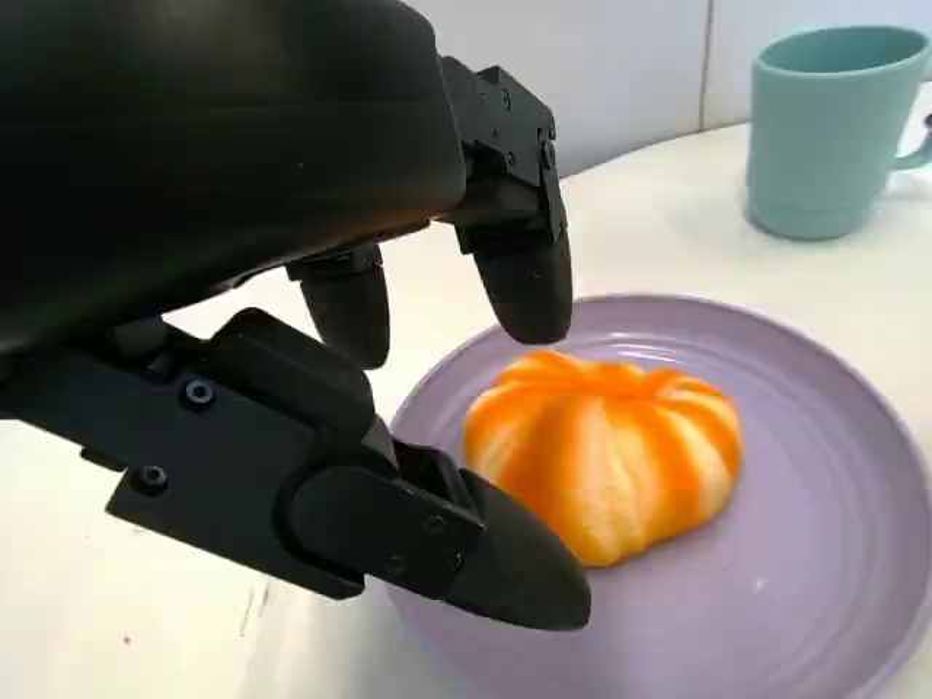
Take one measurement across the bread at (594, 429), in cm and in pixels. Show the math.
Physical span ≈ 9.5 cm
Edges: (514, 361), (704, 522)
Span in pixels = √((704 - 514)² + (522 - 361)²) = 249 px
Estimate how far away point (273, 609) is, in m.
0.233
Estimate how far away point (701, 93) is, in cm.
44.7
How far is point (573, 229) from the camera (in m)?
0.400
